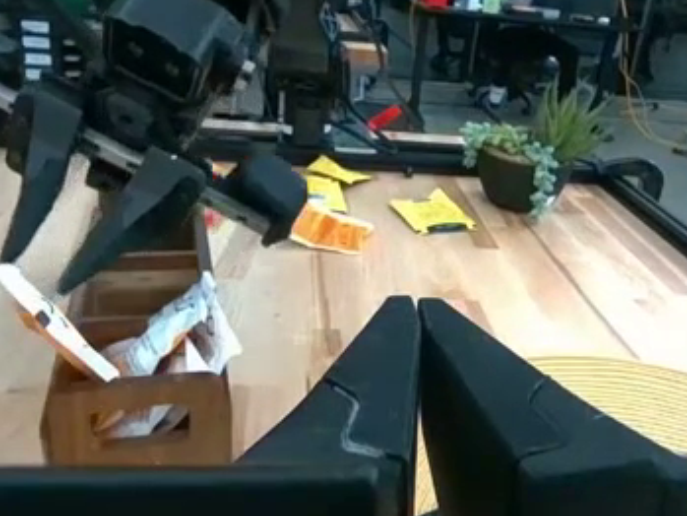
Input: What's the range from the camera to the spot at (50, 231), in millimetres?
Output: 543 mm
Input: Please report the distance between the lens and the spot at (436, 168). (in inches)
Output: 29.8 in
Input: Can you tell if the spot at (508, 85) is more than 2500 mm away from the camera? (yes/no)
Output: yes
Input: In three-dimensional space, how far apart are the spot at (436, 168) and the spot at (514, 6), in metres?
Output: 3.807 m
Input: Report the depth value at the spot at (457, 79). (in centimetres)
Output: 449.1 cm
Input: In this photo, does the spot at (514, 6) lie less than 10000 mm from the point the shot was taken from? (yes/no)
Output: yes
